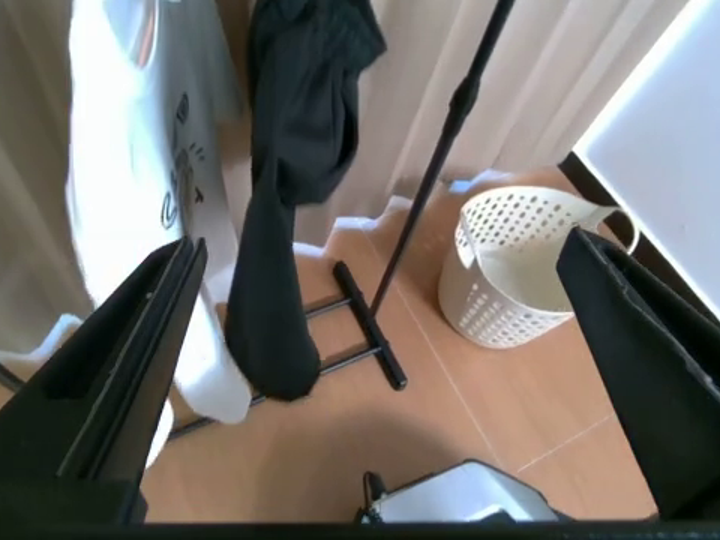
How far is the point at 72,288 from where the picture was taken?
43.32 inches

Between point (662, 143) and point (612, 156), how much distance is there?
15.3 cm

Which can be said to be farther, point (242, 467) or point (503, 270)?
point (503, 270)

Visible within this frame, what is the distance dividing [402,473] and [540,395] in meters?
0.454

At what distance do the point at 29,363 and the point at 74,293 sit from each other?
0.228 meters

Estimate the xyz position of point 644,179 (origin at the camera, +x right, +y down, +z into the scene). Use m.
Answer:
(0.852, -0.272, 1.482)

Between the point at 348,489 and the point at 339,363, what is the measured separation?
0.303m

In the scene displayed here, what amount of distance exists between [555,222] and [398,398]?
63.3 cm

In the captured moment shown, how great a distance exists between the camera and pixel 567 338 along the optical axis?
1454 mm

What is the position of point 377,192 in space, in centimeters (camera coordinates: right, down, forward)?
(4.6, -21.2, 133.9)

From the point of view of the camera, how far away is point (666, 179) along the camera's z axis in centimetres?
143.0

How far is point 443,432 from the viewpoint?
1.233 m

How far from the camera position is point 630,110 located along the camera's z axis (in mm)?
1432

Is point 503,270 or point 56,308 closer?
point 56,308

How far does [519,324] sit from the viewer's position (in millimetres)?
1228

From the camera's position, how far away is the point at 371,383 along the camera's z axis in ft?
4.177

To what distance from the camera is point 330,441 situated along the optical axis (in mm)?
1177

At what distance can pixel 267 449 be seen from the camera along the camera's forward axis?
3.766 ft

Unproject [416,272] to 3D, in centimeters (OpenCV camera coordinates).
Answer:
(16.9, 0.7, 148.1)

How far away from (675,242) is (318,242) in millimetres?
1075
